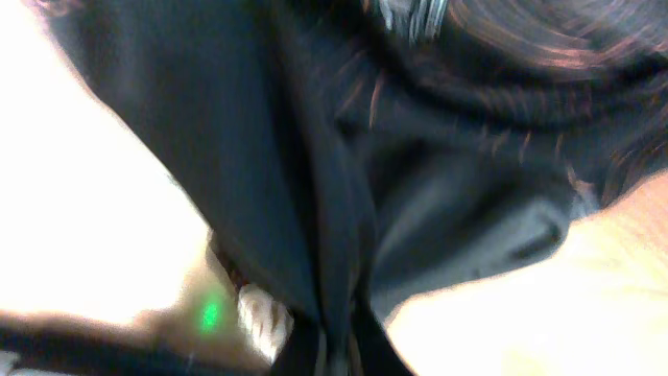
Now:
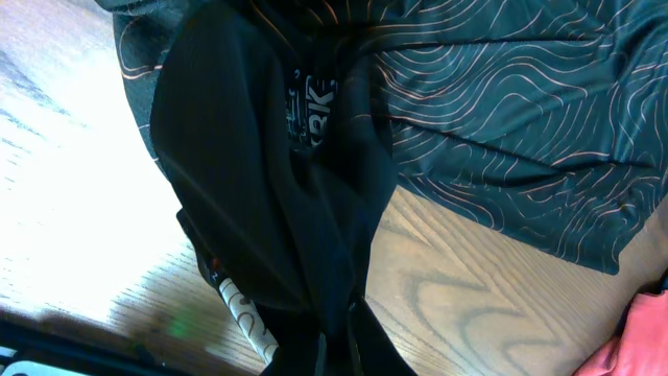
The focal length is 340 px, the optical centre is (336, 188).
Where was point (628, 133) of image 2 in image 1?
out of view
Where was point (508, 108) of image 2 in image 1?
out of view
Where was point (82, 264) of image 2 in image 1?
[62, 265]
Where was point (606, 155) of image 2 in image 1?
out of view
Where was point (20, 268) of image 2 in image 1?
out of view
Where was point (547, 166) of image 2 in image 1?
out of view
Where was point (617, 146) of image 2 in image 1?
out of view
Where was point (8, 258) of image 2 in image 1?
out of view
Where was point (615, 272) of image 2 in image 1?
out of view
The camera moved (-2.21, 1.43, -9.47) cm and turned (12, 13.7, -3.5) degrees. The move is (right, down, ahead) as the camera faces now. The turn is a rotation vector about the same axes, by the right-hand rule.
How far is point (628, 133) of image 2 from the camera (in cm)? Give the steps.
Match in image 1: out of view, so can't triangulate
Estimated depth ≈ 35.0 cm
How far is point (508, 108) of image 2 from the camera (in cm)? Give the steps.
Match in image 1: out of view, so can't triangulate
Estimated depth ≈ 29.6 cm
